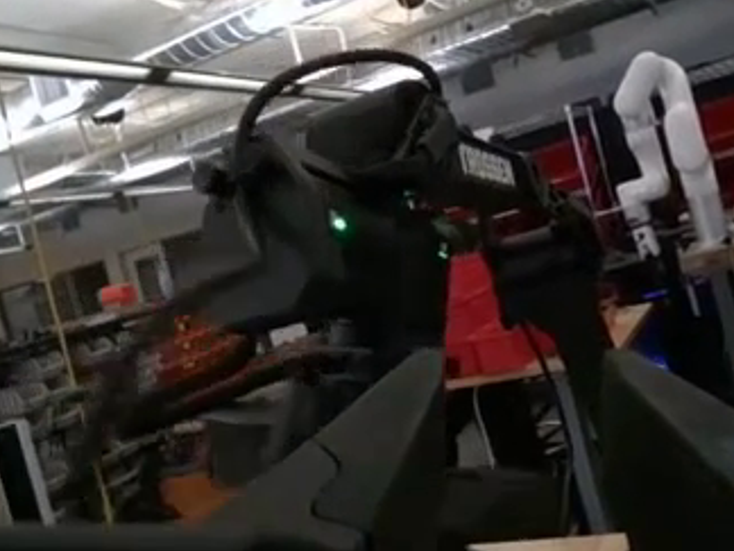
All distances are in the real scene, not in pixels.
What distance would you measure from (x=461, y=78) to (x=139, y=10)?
2.274 m

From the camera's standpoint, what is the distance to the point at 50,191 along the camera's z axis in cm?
556.8

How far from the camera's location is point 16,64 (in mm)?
4127

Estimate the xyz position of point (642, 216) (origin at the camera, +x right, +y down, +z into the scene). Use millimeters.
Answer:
(899, -192, 2293)

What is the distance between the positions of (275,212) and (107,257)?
557.6 cm

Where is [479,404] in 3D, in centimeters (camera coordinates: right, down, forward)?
(43.0, 48.8, 275.5)

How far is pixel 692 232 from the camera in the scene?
7.537ft

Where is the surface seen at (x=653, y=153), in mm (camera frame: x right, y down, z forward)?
(924, -395, 2254)

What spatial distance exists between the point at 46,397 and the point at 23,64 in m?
1.770

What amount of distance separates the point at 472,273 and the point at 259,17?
9.811ft

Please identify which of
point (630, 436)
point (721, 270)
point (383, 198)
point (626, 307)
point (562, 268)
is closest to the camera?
point (630, 436)

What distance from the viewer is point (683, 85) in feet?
7.027

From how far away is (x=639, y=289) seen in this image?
284.7 cm

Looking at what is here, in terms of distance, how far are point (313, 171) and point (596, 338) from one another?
0.392 metres

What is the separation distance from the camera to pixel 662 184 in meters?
2.259

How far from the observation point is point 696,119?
2.090 m

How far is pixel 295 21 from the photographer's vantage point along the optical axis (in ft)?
15.863

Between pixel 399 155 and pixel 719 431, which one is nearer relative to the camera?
pixel 719 431

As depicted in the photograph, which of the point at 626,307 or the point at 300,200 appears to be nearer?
the point at 300,200

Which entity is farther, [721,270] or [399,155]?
[721,270]

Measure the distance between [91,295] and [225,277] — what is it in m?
5.520

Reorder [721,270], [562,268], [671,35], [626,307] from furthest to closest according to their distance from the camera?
1. [671,35]
2. [626,307]
3. [721,270]
4. [562,268]

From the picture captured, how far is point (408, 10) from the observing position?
208.47 inches
